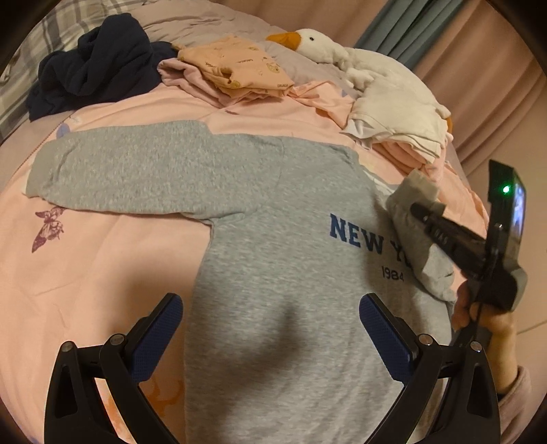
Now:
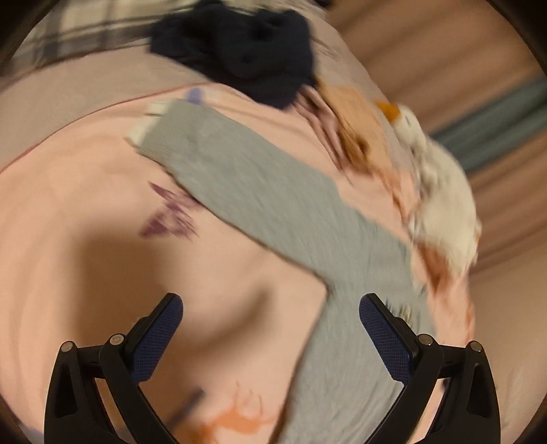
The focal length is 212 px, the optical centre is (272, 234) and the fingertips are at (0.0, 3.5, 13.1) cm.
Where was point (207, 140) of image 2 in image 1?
[64, 159]
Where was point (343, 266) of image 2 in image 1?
[227, 197]
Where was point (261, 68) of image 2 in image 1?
[100, 77]
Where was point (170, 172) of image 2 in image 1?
[43, 197]
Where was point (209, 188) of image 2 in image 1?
[67, 192]
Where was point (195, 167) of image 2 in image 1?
[57, 184]
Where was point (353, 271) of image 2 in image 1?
[248, 196]
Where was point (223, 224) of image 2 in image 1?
[79, 213]
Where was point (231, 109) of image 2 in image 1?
[92, 121]
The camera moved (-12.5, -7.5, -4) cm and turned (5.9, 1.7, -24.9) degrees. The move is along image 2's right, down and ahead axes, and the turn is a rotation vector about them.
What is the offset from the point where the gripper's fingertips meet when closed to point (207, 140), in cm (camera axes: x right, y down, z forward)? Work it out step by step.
Same point in image 1: (64, 159)
Lens distortion: too large to triangulate
Depth by eye ≈ 19.0 cm
Right of the camera ≈ -6.5 cm
Down from the camera ≈ -9.4 cm
Offset = (right, down, depth) - fingertips = (-6.5, -9.4, 19.0) - (0.0, 3.5, 13.1) = (-6.5, -12.9, 5.9) cm
Between the fingers? no
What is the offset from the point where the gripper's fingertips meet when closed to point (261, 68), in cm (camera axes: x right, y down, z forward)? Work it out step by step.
Same point in image 1: (100, 77)
Lens distortion: too large to triangulate
Depth by eye ≈ 21.3 cm
Right of the camera ≈ -1.5 cm
Down from the camera ≈ -21.8 cm
Offset = (right, down, depth) - fingertips = (-1.5, -21.8, 21.3) - (0.0, 3.5, 13.1) = (-1.5, -25.3, 8.2) cm
Between the fingers? no
